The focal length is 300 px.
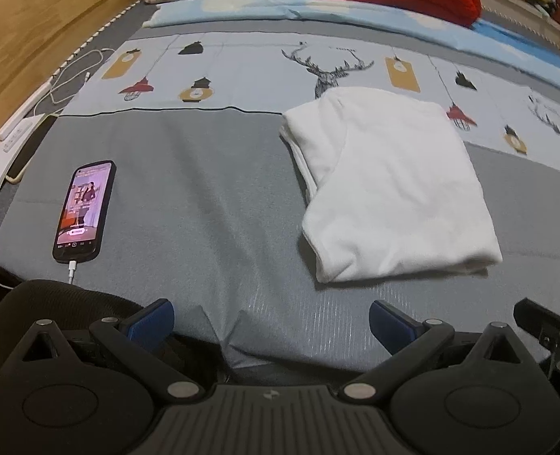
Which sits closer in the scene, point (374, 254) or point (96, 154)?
point (374, 254)

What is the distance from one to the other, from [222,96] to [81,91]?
0.35 m

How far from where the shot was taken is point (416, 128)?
1.190ft

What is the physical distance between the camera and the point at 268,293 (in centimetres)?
30.7

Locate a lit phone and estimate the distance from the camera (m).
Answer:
(84,210), 0.355 m

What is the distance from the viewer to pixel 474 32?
2.194 ft

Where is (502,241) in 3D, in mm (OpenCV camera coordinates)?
(311, 19, 335)

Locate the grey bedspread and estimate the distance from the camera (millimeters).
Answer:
(201,186), 378 millimeters

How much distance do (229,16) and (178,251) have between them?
67.4cm

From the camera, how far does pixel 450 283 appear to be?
308mm

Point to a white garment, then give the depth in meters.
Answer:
(395, 186), 0.325 meters

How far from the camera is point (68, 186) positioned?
0.38m

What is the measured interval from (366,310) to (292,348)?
8.6cm

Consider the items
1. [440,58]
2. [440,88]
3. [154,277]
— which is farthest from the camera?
[440,58]

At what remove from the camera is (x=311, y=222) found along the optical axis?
304 millimetres

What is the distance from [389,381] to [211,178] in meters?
0.36

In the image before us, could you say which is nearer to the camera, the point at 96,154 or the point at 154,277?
the point at 154,277

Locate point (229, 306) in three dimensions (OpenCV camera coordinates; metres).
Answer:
(-0.051, 0.081, 0.300)

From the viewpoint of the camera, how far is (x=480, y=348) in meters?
0.07

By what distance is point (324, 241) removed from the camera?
29.5 centimetres
